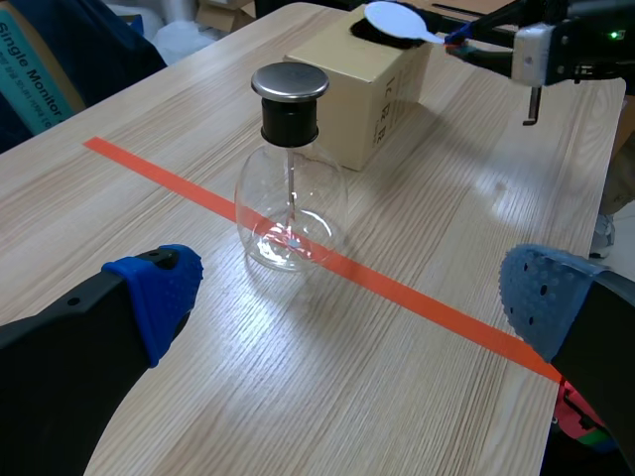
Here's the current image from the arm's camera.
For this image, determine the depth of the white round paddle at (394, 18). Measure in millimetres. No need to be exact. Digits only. 401
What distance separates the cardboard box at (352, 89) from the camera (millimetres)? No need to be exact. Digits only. 359
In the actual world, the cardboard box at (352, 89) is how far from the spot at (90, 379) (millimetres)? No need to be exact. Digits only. 340
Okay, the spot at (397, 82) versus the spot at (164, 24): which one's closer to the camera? spot at (397, 82)
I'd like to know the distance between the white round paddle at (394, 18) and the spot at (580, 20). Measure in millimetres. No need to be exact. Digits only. 173
